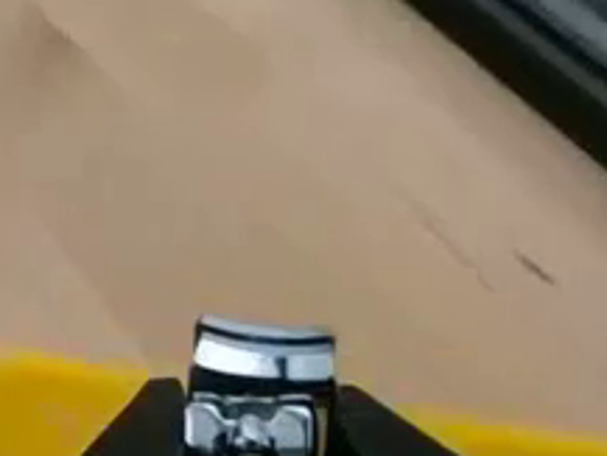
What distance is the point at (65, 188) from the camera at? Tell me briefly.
Relative to the camera, the point at (65, 188) sits at a depth of 10.8 inches.
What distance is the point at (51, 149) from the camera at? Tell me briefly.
Relative to the camera, the point at (51, 149) sits at a depth of 11.1 inches.
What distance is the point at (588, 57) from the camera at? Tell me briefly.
Relative to the camera, the point at (588, 57) sits at a depth of 12.4 inches.
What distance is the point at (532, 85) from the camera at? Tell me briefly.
Relative to the camera, the point at (532, 85) sits at a depth of 12.6 inches.
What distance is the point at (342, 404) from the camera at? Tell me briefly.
Relative to the camera, the point at (342, 404) sits at a depth of 3.8 inches.
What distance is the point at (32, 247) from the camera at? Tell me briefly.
Relative to the camera, the point at (32, 247) sits at a depth of 10.2 inches.
